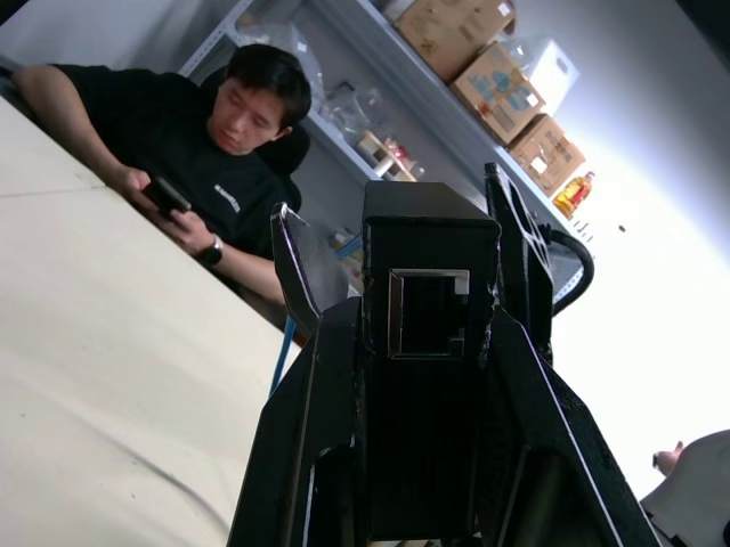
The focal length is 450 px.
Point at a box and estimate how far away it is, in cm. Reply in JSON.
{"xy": [493, 88], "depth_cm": 135.7}
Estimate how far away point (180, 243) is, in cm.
83.9
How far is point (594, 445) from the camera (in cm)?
6.1
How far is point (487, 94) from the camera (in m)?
1.36
